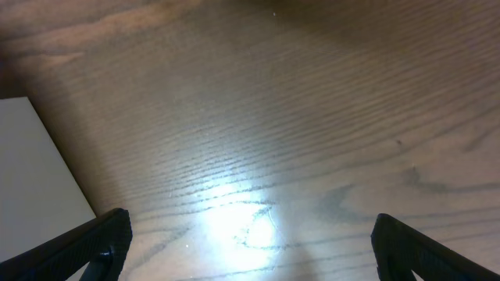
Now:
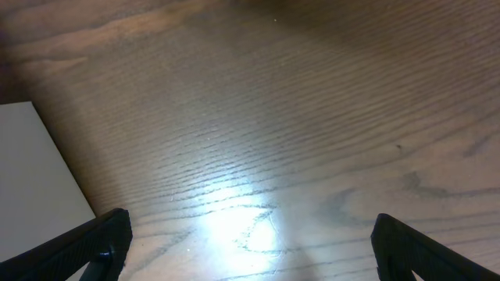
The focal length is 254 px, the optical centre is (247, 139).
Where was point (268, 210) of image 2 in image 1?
[267, 206]
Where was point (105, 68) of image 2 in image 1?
[102, 63]
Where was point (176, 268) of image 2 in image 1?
[175, 265]
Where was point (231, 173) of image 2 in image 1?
[230, 169]
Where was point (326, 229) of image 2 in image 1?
[325, 225]
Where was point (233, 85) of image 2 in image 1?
[232, 80]
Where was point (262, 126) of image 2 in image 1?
[261, 121]
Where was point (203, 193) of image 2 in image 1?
[202, 189]
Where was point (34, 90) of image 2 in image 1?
[30, 85]
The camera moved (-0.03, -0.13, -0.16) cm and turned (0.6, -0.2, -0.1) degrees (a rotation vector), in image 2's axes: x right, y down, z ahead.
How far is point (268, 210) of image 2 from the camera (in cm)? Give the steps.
Match in image 1: (267, 206)
Lens distortion: small
With the camera's turn undone = (267, 206) rotated by (-0.6, 0.2, 0.1) degrees = (268, 209)
Parallax in y = 209 - 210 = -1 px, too small to triangulate
Depth ≈ 24.2 cm
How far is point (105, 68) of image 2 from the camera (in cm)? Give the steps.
Match in image 1: (102, 63)
Lens distortion: small
With the camera's turn undone = (102, 63) rotated by (-0.6, 0.2, 0.1) degrees = (104, 66)
Parallax in y = 66 - 68 = -2 px, too small to triangulate
Depth ≈ 21.6 cm
